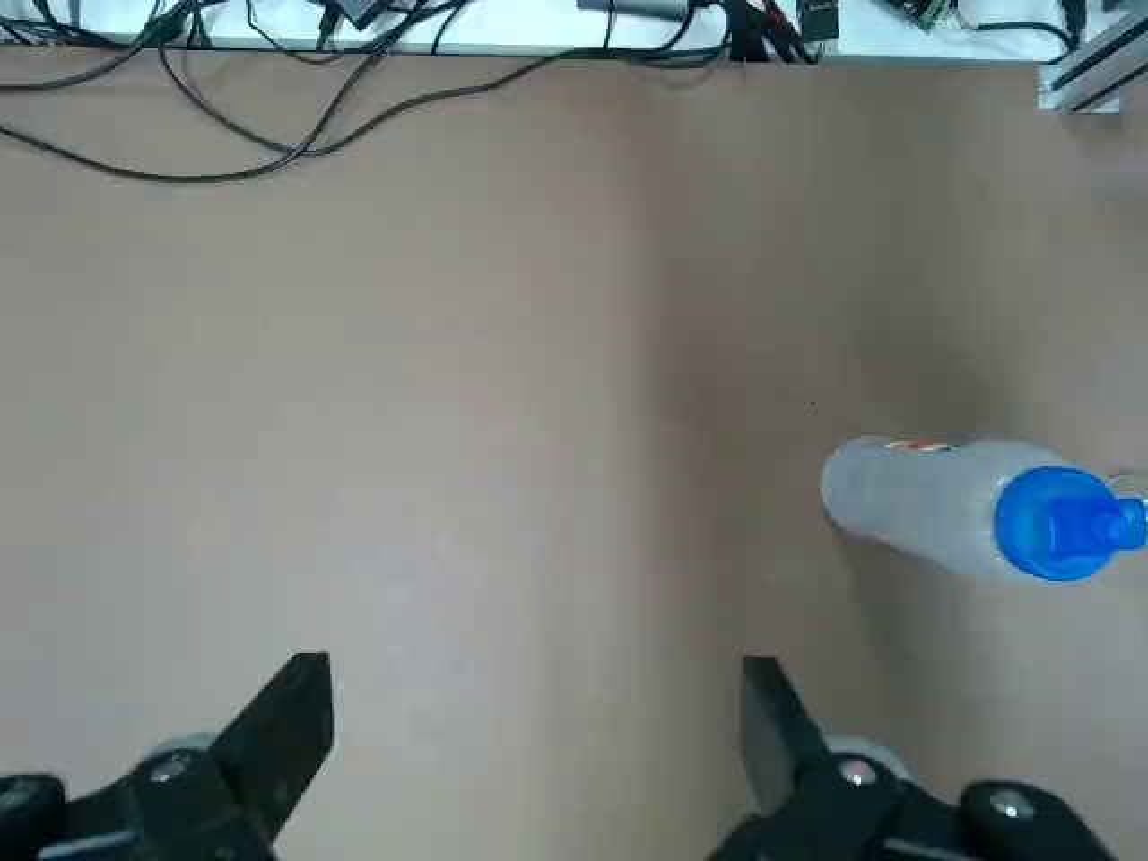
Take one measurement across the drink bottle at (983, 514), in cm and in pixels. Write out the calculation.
Physical size: about 8.7 cm
Opposite edges: (981, 578), (986, 442)
Size in pixels = sqrt((986 - 981)^2 + (578 - 442)^2) = 136 px
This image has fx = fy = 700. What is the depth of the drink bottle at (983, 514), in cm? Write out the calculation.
Distance = focal length * physical size / size in pixels = 700 * 8.7 / 136 = 44.8 cm
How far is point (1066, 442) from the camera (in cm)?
61.9
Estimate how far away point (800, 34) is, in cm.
61.2
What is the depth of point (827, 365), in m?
0.613
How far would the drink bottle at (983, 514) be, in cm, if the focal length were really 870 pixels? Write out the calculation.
Distance = focal length * physical size / size in pixels = 870 * 8.7 / 136 = 55.7 cm
